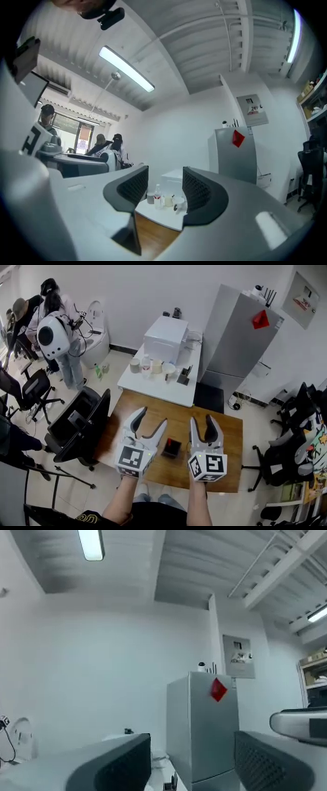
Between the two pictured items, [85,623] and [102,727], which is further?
[85,623]

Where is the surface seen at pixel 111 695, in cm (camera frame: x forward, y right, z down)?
(145.0, -55.3, 36.3)

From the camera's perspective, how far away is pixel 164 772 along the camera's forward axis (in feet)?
2.771

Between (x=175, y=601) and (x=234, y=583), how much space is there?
875 mm

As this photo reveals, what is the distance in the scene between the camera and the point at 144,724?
4.595ft

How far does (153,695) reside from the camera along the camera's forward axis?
150.1 cm

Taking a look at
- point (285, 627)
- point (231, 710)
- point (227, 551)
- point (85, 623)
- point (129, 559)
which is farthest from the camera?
point (285, 627)

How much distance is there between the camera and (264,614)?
6.965 ft

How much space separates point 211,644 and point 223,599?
0.725 meters

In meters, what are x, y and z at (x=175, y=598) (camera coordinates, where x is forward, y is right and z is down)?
(1.962, 0.159, -0.911)

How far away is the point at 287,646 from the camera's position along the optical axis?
2077 mm

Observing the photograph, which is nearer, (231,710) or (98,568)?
(231,710)

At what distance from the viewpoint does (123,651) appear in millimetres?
1606

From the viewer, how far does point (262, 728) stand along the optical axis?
4.378 ft

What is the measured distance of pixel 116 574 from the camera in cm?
169.5

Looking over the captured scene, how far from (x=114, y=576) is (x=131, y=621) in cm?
69.8

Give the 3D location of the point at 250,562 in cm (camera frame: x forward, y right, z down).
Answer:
(128.7, 101.2, -120.1)

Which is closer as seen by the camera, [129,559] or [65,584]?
[129,559]

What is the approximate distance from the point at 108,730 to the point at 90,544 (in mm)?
1710

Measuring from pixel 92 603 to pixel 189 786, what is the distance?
2.215 metres

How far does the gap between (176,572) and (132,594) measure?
68.1 centimetres

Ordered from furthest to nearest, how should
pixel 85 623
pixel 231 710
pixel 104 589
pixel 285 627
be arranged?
pixel 285 627 > pixel 104 589 > pixel 85 623 > pixel 231 710

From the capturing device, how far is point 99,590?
1833 mm
